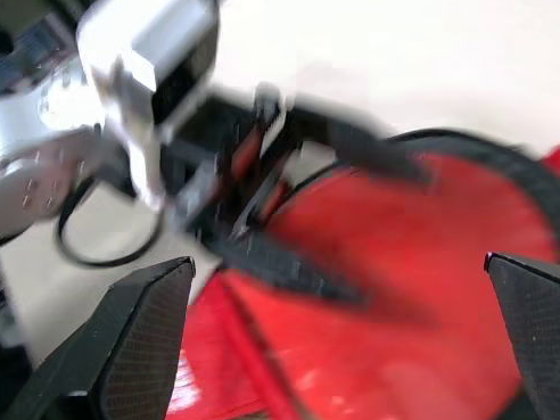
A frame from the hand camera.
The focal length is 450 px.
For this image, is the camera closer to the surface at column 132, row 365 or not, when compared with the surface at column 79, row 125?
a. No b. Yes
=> b
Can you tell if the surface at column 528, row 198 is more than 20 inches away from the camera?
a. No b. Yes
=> a
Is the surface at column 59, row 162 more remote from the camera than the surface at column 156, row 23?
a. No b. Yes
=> b
